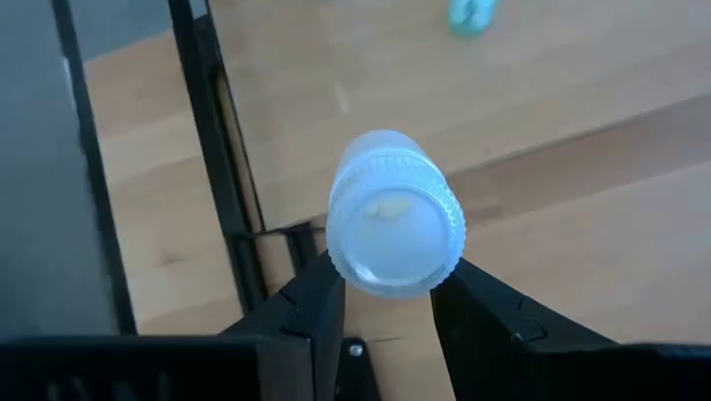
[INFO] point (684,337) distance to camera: 29.0 cm
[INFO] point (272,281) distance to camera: 34.1 cm
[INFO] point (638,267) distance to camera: 29.9 cm
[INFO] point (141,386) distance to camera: 3.7 cm
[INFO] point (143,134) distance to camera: 38.2 cm
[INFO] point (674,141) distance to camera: 30.2 cm
